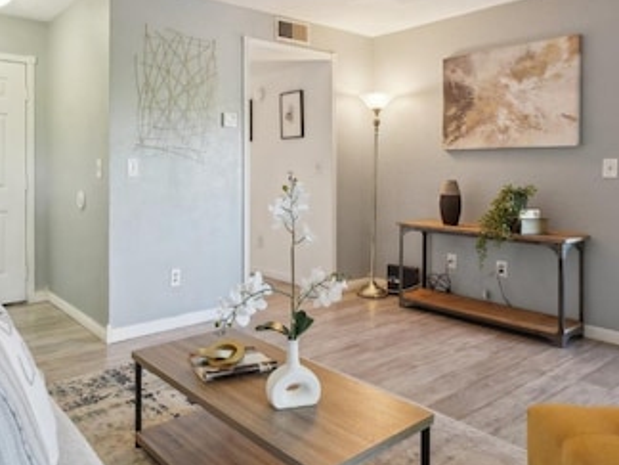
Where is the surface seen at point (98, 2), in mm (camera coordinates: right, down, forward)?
(-1409, -1529, 3224)

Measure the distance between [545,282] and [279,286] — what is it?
7.50 ft

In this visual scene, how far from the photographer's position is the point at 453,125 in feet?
13.8

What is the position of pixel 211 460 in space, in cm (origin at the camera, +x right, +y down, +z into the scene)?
(-36, 79, 191)

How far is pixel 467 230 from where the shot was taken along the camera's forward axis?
3.86 m

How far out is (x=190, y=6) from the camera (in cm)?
348

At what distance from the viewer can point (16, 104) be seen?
12.7 ft

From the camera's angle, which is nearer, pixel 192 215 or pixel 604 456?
pixel 604 456

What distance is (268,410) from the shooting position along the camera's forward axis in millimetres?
1605

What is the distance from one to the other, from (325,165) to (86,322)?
236cm

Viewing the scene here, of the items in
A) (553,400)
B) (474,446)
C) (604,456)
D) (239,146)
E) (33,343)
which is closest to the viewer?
(604,456)

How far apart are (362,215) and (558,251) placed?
5.78 feet

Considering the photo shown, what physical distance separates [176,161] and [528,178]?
8.20 ft

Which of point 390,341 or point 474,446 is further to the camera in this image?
point 390,341

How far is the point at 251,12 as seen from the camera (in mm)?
3847

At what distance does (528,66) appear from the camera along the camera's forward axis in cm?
378

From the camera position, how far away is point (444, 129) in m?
4.30

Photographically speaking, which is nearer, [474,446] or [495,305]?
[474,446]

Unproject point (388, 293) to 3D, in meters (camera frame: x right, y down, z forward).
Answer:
(0.65, 0.50, 4.72)

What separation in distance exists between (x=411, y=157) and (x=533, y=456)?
3.24 meters

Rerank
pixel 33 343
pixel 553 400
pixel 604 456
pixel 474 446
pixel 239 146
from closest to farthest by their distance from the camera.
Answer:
pixel 604 456 < pixel 474 446 < pixel 553 400 < pixel 33 343 < pixel 239 146

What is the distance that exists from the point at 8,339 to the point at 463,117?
12.2 feet

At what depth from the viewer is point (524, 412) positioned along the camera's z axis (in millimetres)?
2595
